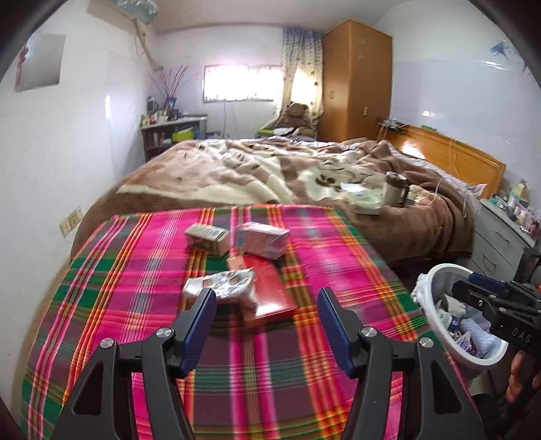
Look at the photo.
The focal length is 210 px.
For this image, determine the depth of the spot at (338,101). Use metres. Leave out the unit.
1.800
For this image, determine the depth of the small cream box @ (206,237). Use metres. Leave out the unit.
0.306
For this image, determine the depth of the plaid-covered table @ (135,271). Use metres. Leave out the unit.
0.271
For this image, determine the depth of the wardrobe @ (355,81). Use metres. Leave out the unit.
1.499
For this image, determine the depth of the tumbler @ (394,190). Use metres. Leave out the unit.
0.667
For this image, determine the depth of the pink-white carton @ (262,239). Use metres. Leave out the unit.
0.289
